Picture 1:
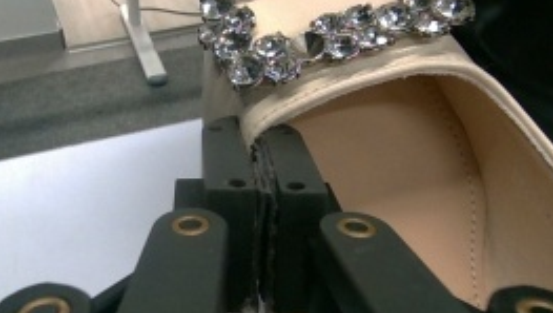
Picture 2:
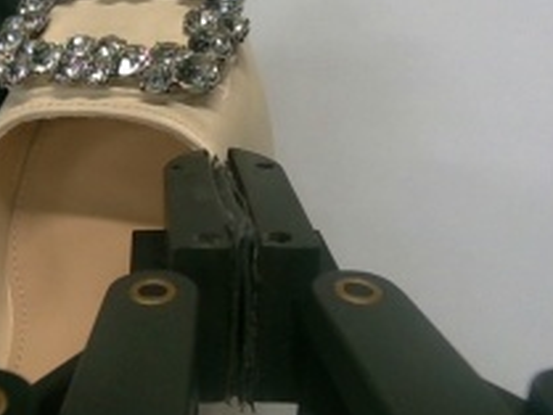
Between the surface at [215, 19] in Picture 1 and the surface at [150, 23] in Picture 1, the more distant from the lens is the surface at [150, 23] in Picture 1.
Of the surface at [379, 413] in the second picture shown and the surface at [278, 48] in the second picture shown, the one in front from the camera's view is the surface at [379, 413] in the second picture shown.
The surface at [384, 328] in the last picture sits 7.0 centimetres from the camera.
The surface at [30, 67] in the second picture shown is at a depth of 12.4 centimetres.
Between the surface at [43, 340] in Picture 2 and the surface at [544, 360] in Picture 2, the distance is 13.3 centimetres.
